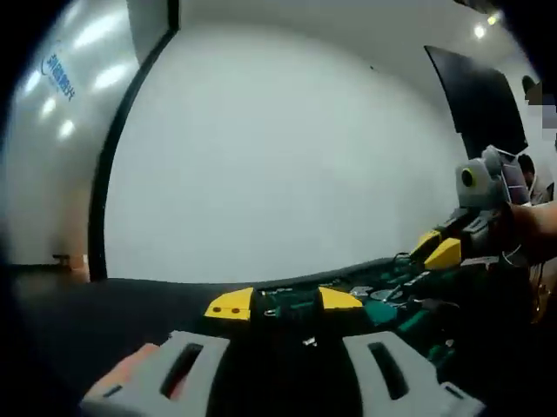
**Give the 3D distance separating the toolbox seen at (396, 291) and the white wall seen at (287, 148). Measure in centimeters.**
63.6 cm

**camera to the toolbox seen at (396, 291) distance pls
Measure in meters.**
0.234 m

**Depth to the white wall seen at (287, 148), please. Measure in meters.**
0.718 m

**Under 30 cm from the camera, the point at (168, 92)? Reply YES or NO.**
NO

